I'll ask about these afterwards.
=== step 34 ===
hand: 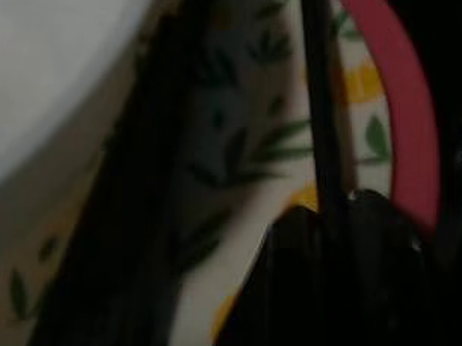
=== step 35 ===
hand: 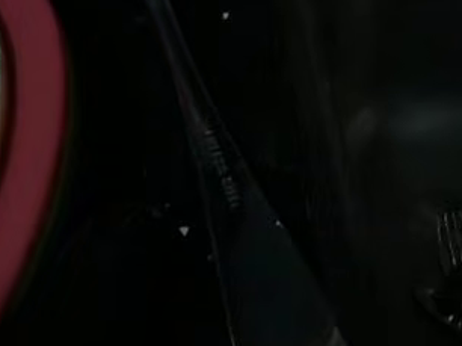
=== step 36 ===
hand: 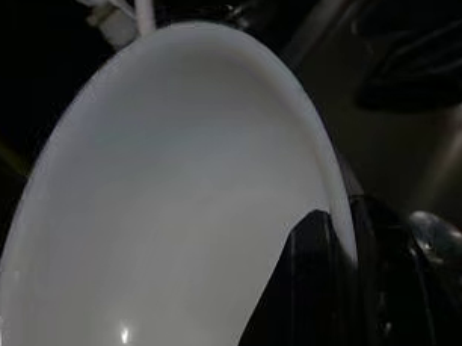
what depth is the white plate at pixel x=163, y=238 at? 17.7 cm
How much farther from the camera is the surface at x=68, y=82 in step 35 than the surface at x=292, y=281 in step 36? 4.0 cm
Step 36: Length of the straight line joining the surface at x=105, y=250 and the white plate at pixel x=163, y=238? 1.9 cm
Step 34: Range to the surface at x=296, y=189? 12.0 cm
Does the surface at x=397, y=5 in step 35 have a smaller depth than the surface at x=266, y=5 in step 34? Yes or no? no
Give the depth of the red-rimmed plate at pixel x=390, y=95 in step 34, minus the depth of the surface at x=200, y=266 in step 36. -4.1 cm
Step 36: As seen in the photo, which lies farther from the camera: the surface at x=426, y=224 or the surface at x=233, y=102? the surface at x=426, y=224
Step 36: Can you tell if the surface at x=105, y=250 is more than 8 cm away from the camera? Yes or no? yes
